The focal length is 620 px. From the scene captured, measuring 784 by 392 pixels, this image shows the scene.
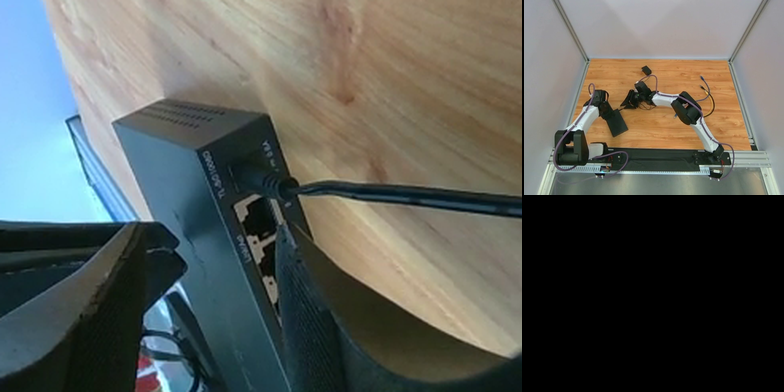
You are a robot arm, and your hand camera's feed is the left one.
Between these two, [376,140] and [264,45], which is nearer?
[376,140]

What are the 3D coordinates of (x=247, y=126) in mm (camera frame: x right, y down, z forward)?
(-4, -20, 178)

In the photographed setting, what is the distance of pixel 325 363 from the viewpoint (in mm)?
78

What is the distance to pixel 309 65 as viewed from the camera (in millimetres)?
147

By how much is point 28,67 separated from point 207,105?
342 millimetres

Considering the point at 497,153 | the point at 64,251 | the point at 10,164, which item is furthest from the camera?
the point at 10,164

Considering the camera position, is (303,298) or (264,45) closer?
(303,298)

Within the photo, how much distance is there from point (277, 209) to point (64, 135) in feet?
1.43

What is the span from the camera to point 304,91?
155 millimetres

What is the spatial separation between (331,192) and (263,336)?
0.07m

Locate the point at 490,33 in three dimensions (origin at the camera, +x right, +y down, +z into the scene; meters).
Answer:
(0.035, -0.025, 0.095)

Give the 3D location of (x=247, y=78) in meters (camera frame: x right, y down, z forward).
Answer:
(-0.004, -0.035, 0.181)

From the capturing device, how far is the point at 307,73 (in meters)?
0.15

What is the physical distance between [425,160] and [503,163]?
0.02 meters

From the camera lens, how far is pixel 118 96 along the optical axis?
34.3 centimetres

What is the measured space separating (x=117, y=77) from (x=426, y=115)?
240 millimetres

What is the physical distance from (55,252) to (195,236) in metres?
0.05

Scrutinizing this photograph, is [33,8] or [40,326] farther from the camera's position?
[33,8]

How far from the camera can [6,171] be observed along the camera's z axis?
56.2 cm

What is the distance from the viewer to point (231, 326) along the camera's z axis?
23.9cm

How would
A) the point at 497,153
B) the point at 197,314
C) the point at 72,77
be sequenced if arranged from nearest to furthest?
the point at 497,153 < the point at 197,314 < the point at 72,77

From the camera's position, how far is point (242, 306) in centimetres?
21.1

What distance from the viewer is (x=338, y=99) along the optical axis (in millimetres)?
143
